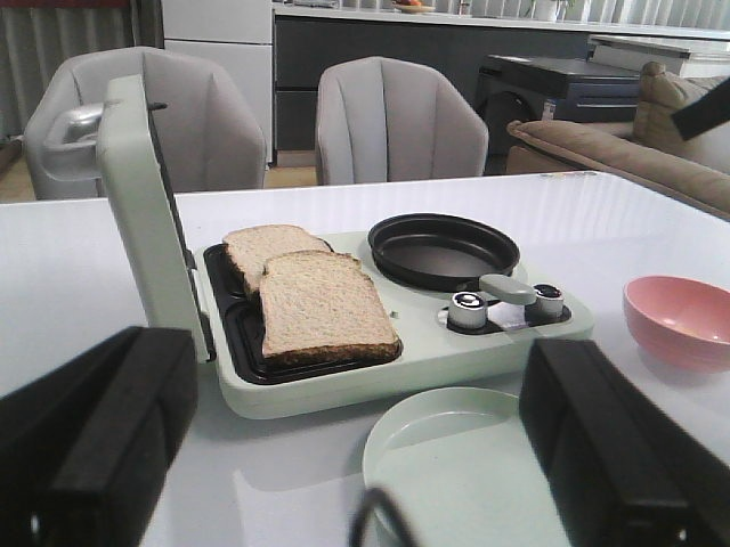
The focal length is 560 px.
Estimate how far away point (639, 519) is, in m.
0.069
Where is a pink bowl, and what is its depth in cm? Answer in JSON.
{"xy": [678, 318], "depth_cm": 61.5}
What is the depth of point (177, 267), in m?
0.340
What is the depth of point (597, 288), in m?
0.709
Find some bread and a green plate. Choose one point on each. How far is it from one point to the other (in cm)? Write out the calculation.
Bread: pixel (325, 316), depth ≈ 46.4 cm
Green plate: pixel (449, 452), depth ≈ 43.1 cm
Offset in the image plane ≈ 14.0 cm
Depth offset = 46.4 − 43.1 = 3.3 cm
Distance = √(offset in the image plane² + depth offset²) = √(14.0² + 3.3²) = 14.4 cm
